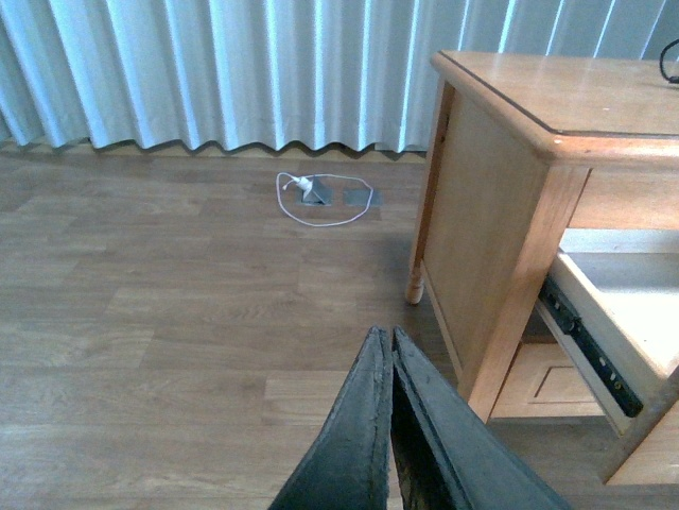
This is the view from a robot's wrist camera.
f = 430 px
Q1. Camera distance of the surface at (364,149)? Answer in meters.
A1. approx. 1.627 m

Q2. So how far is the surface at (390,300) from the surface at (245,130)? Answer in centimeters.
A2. approx. 93.6 cm

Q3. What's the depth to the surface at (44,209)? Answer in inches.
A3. approx. 46.8 in

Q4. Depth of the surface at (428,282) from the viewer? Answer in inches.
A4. approx. 32.0 in

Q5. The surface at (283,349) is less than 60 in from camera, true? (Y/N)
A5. Y

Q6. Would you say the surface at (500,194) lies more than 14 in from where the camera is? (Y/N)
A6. Y

